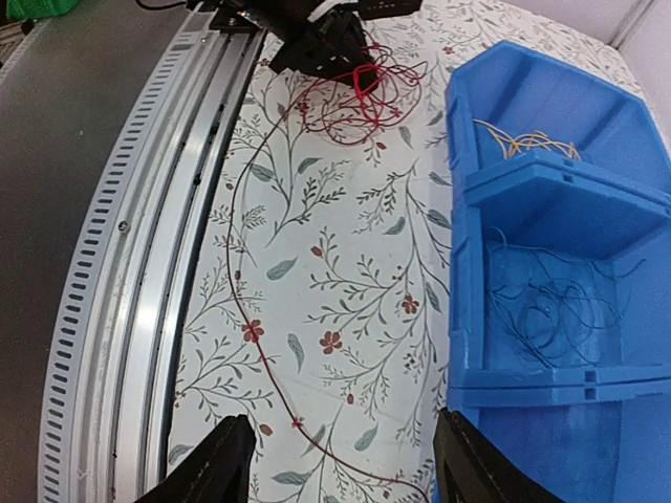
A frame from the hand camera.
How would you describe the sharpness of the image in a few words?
Somewhat soft and grainy
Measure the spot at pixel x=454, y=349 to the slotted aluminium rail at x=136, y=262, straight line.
10.9 in.
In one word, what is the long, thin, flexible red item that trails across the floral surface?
Wire
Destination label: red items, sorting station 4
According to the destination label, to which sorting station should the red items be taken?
Sorting station 4
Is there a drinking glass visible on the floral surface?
No, there is not.
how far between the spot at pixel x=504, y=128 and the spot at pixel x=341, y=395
13.4 in.
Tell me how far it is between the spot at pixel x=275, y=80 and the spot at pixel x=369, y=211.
7.8 in.
